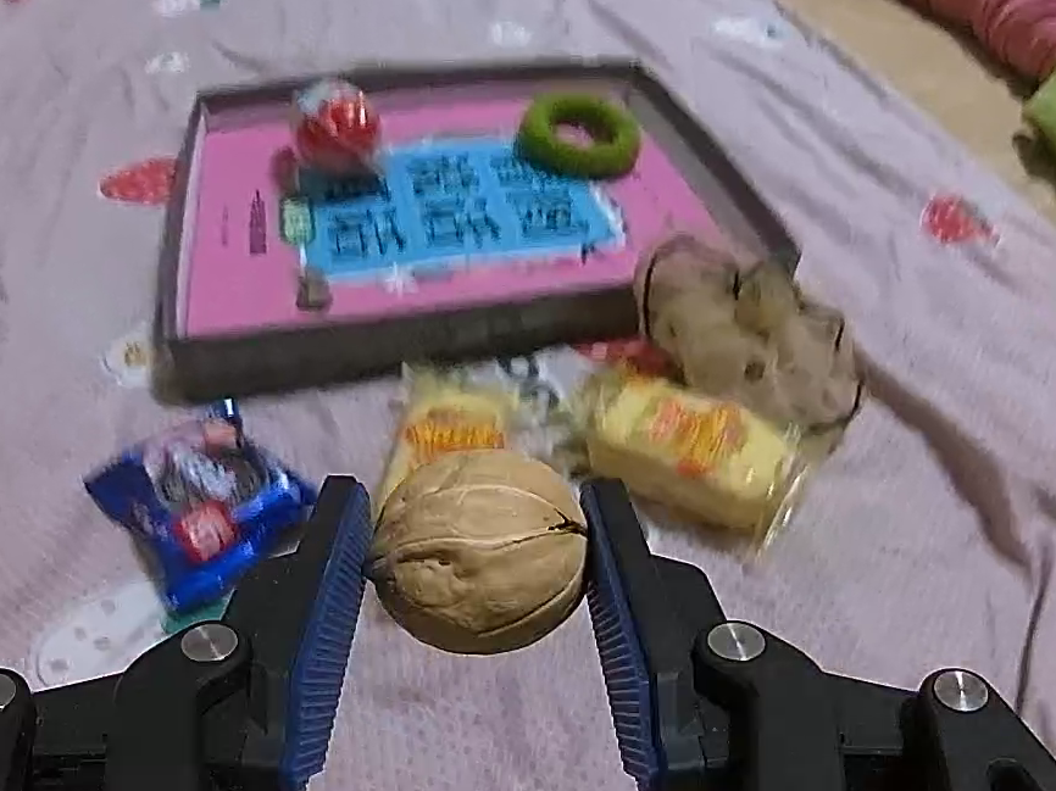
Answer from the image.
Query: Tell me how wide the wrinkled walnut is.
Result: 3 cm wide.
